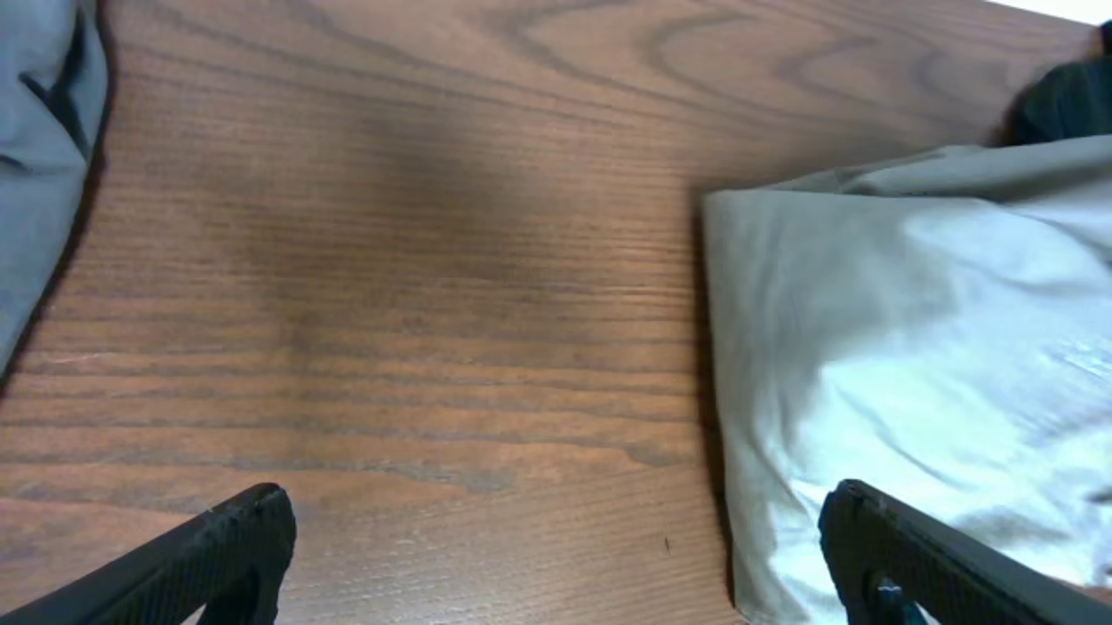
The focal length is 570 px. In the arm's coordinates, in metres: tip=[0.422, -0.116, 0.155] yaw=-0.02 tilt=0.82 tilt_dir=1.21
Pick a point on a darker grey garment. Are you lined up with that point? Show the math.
Darker grey garment: pixel (52, 52)
Going straight down, the gripper lands at: (427, 497)
Offset right in the image ≈ -0.161 m
Offset up in the image ≈ 0.164 m
Image right, in the arm's axes = (cos(yaw), sin(yaw)) = (cos(-0.02), sin(-0.02)) = (1.000, -0.020)
Image up, in the arm's axes = (-sin(yaw), cos(yaw)) = (0.020, 1.000)
Move = offset right × image right + offset up × image up = -0.161 × (1.000, -0.020) + 0.164 × (0.020, 1.000) = (-0.158, 0.167) m
New position = tip + move = (0.422, -0.116) + (-0.158, 0.167) = (0.264, 0.051) m
Length of the move = √((-0.158)² + 0.167²) = 0.230 m
Lined up (within 0.02 m)? 0.230 ≥ 0.02, so no
